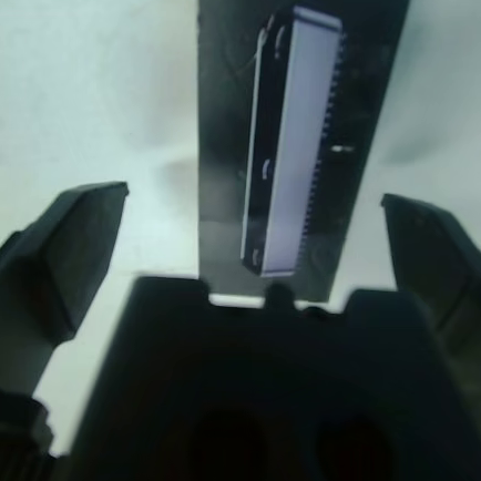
- Is the width of the lid above 9.9 mm? Reply YES or NO.
- YES
- Estimate how far from the lens the lid is. Answer in a sentence.
- I'd say 99 mm.
- How long do you think the lid is? Tell me briefly.
- 87 mm end to end.
